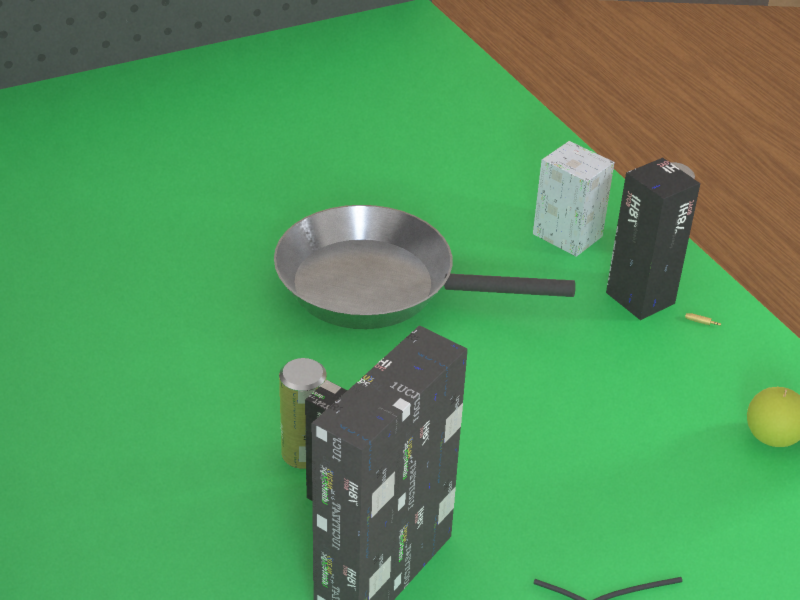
1. Estimate how far from the lens the box at (652, 237) is. Use metres. Format: JSON
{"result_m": 1.75}
2. Width across the box at (652, 237), please. Use metres. Format: JSON
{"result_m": 0.09}
3. Please tell me how long the box at (652, 237) is. Use metres. Format: JSON
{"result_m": 0.21}
4. Please estimate how far the pan at (379, 267) lies from the box at (652, 237). Use metres. Format: JSON
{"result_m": 0.38}
5. Which has the lower depth value, the pan at (379, 267) or the can at (293, 406)? Format: JSON
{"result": "can"}
